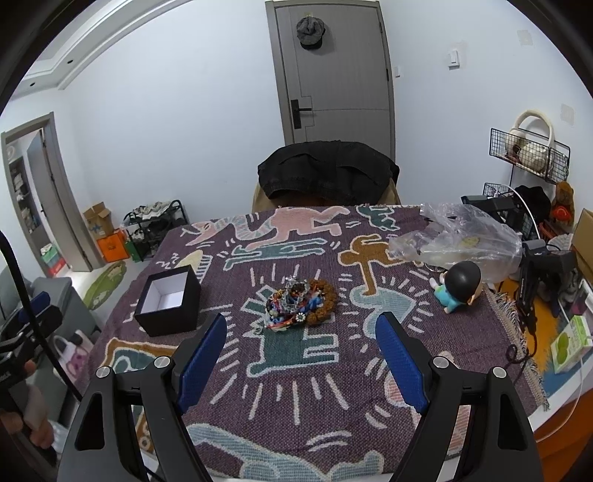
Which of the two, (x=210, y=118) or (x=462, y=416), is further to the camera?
(x=210, y=118)

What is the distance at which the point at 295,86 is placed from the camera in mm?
1350

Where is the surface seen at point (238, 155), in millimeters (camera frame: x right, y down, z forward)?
(-498, -807, 1679)

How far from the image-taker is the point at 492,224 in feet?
1.043

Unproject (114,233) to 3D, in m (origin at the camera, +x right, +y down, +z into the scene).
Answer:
(-2.079, -0.250, 1.926)

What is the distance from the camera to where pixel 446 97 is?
0.775m

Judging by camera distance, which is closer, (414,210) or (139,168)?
(414,210)

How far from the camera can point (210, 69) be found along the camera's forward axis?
122.6 cm

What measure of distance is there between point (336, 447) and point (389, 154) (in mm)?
1949

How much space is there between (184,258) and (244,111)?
145.3 cm

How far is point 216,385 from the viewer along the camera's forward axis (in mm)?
264

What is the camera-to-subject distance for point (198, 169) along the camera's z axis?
1721 millimetres

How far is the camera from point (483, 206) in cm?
35.7

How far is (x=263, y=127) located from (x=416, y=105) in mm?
1130

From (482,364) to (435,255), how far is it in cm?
20.0

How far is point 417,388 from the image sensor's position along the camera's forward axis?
0.208 ft

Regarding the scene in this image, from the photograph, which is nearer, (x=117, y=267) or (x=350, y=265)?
(x=350, y=265)
